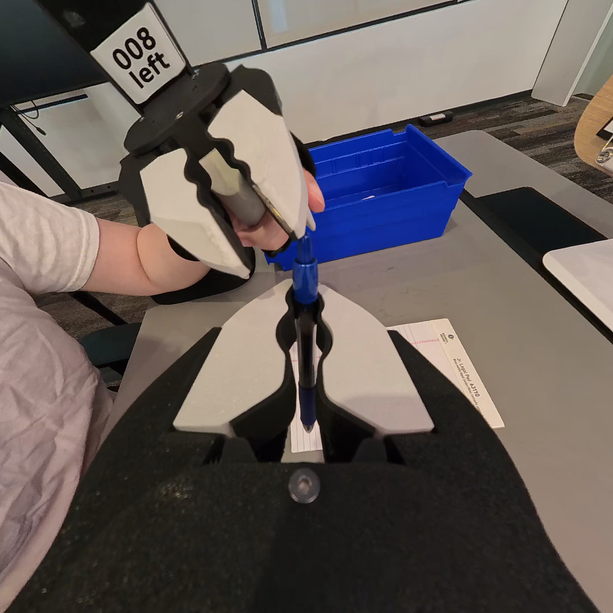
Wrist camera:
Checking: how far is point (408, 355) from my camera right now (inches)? approximately 3.3 inches
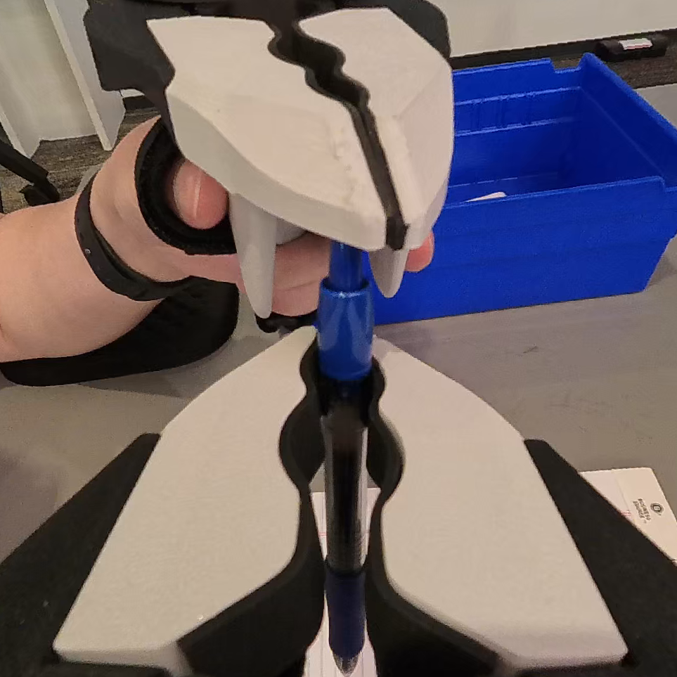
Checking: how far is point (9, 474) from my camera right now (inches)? approximately 14.3 inches
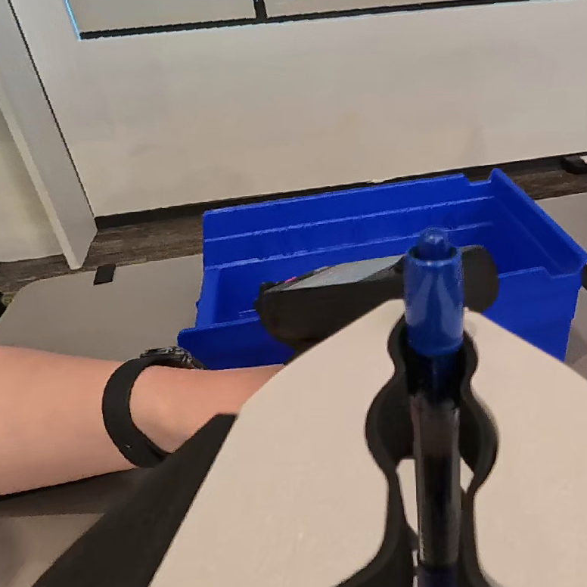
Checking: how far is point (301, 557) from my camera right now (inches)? approximately 2.8 inches
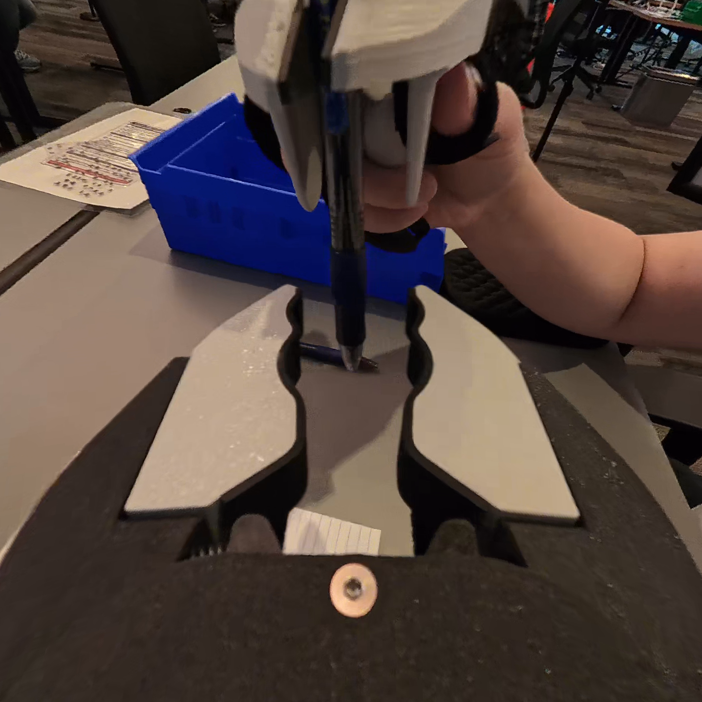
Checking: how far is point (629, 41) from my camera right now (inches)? approximately 143.3 inches
